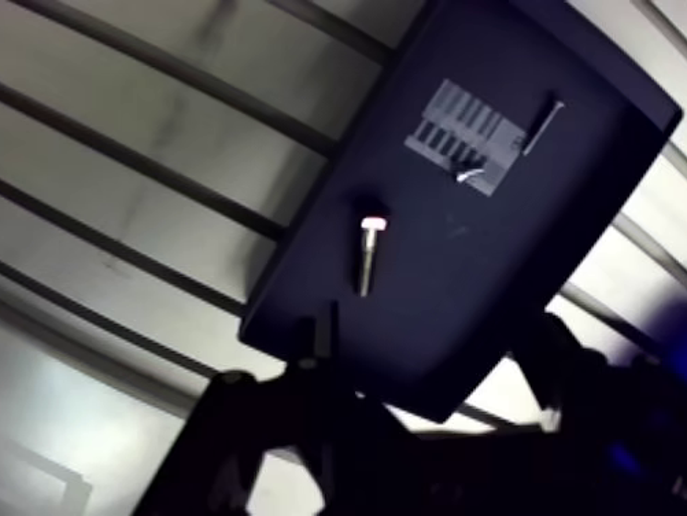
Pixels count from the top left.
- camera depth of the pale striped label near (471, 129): 230 millimetres
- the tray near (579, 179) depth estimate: 243 millimetres
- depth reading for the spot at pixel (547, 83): 221 millimetres
